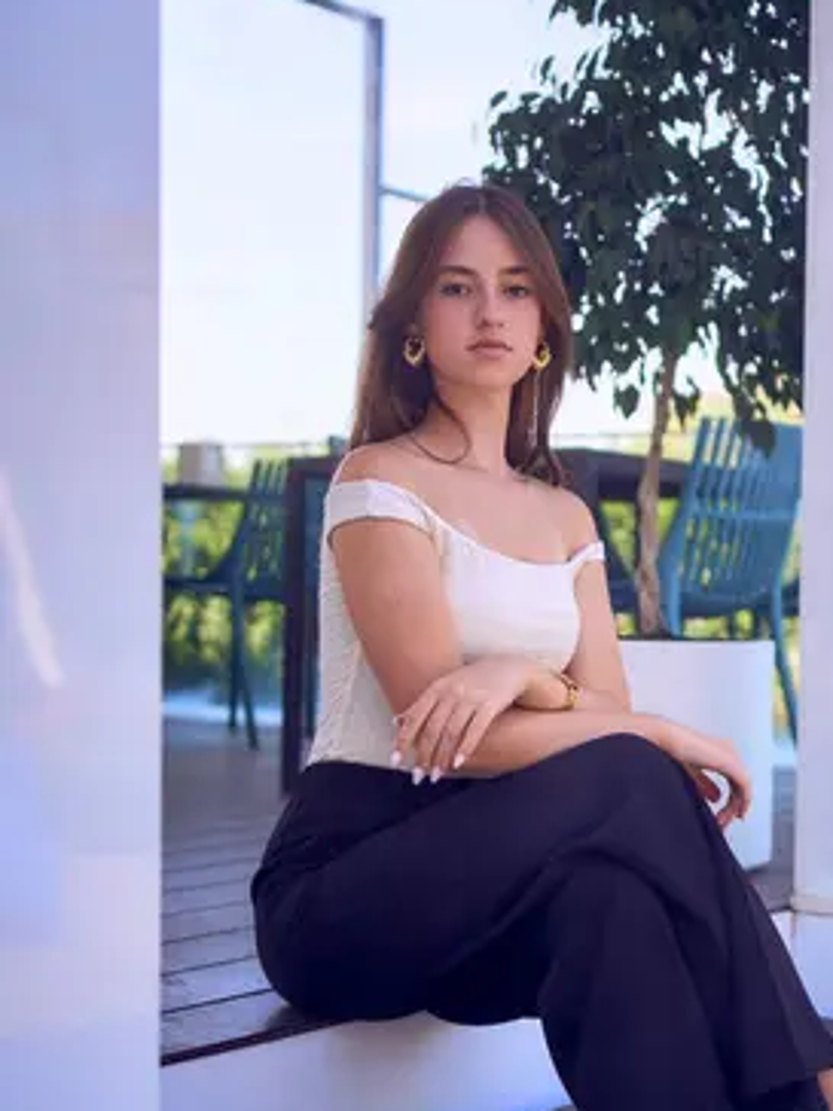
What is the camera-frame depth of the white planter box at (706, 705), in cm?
329.7
